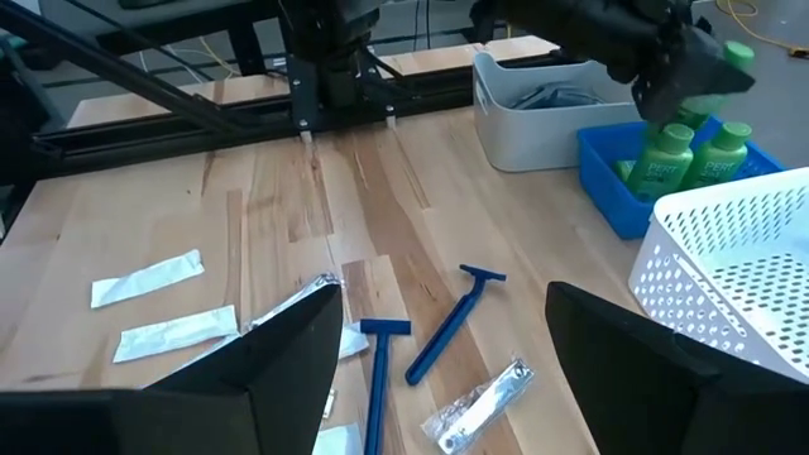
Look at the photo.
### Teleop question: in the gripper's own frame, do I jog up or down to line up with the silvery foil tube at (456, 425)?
Down.

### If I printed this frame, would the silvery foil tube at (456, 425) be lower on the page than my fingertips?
Yes.

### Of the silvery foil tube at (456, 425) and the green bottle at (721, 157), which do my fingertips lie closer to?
The silvery foil tube.

